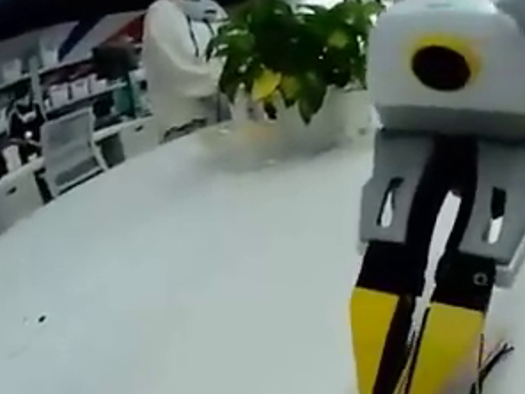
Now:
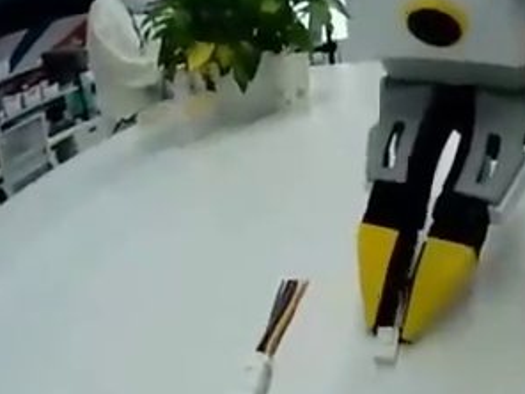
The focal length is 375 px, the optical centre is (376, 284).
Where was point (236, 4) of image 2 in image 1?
[303, 34]
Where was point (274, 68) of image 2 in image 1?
[336, 102]
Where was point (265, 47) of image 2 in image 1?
[330, 80]
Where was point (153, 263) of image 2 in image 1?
[227, 318]
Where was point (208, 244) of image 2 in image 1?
[284, 305]
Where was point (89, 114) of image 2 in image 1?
[136, 113]
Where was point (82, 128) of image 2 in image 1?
[128, 127]
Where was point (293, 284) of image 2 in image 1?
hidden
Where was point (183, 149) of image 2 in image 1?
[242, 178]
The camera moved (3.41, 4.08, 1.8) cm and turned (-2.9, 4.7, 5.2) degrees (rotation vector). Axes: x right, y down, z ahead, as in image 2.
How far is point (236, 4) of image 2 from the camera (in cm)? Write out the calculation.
Same point in image 1: (303, 34)
Lens distortion: too large to triangulate
Depth by eye ~ 47.8 cm
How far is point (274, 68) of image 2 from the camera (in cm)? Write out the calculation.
Same point in image 1: (336, 102)
Lens distortion: too large to triangulate
Depth by eye ~ 58.5 cm
